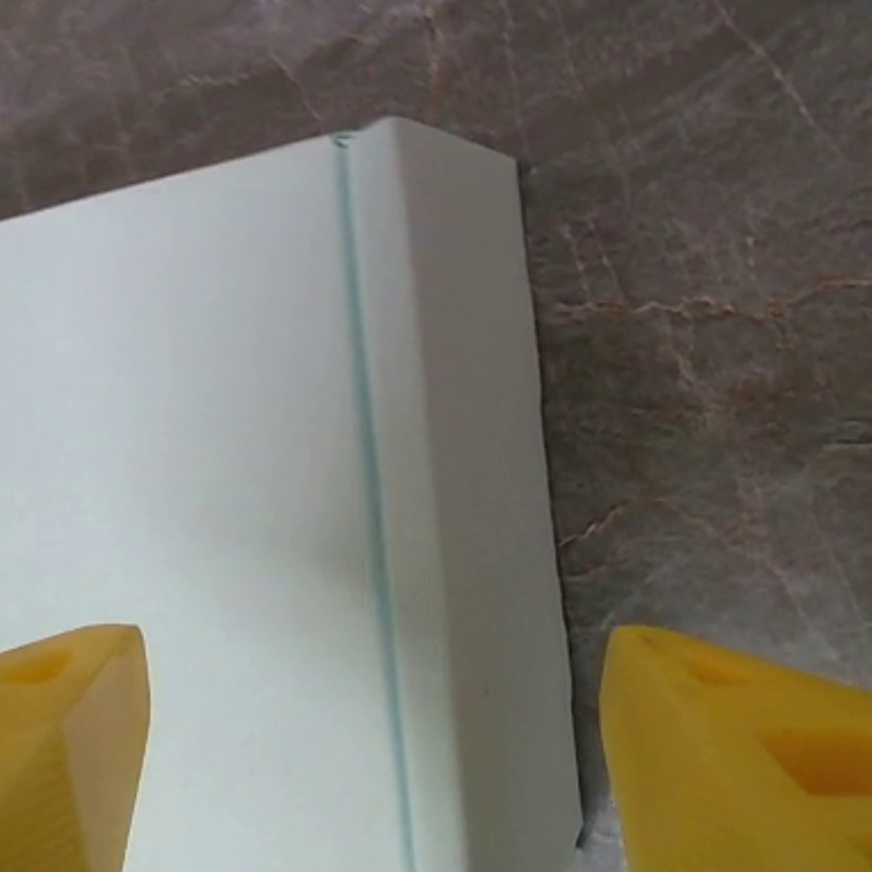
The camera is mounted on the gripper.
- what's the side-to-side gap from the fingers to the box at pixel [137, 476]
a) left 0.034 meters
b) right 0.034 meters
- a)
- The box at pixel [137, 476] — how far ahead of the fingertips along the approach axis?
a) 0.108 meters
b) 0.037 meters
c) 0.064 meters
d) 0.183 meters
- b)
